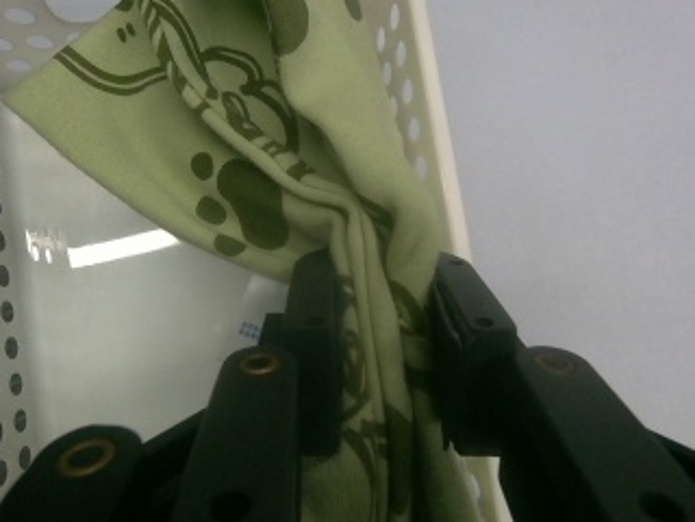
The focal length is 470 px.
For this image, is the green cloth near [383, 316] less than 4 centimetres away from the camera?
No
how far past the point at [394, 238] is the point at [587, 255], depth-wise
Depth difference is 16.1 centimetres.
i need the depth for the point at [287, 31]
9.2 centimetres, roughly.
